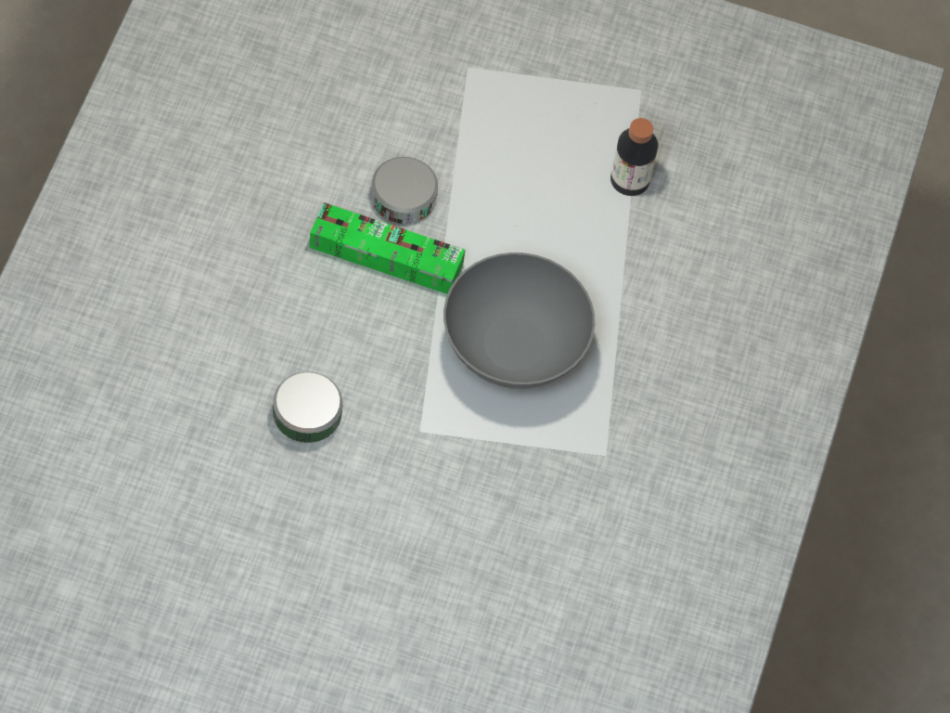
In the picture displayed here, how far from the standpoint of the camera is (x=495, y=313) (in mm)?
3790

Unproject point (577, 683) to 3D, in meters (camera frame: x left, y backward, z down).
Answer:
(-0.121, -3.560, 0.387)

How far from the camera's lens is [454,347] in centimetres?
368.9

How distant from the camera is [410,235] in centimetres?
380.0

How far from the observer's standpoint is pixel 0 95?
482.9cm

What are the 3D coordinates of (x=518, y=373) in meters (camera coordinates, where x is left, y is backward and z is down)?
(-0.054, -3.752, 0.021)

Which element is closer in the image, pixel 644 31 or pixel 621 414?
pixel 621 414

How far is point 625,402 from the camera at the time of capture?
12.303ft

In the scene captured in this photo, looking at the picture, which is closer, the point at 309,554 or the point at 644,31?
the point at 309,554

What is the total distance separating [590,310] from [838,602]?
3.171 ft

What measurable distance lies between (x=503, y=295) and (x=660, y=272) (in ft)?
0.691

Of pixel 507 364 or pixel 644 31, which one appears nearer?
pixel 507 364

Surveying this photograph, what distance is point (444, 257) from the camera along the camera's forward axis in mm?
3787

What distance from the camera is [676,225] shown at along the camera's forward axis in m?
3.883

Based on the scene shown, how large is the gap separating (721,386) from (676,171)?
321 mm

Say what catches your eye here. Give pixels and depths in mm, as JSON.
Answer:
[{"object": "can", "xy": [307, 407], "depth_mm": 3673}, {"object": "bowl", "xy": [519, 319], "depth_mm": 3791}]

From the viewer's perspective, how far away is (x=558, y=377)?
3685 mm

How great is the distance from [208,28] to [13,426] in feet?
2.097
